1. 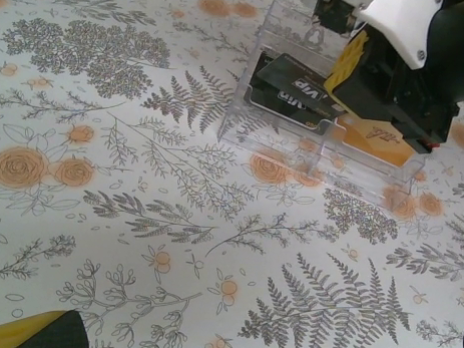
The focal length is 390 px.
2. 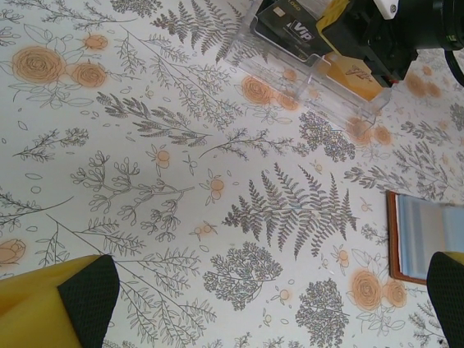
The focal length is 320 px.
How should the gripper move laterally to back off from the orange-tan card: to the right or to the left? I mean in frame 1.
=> left
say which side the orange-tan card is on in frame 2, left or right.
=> right
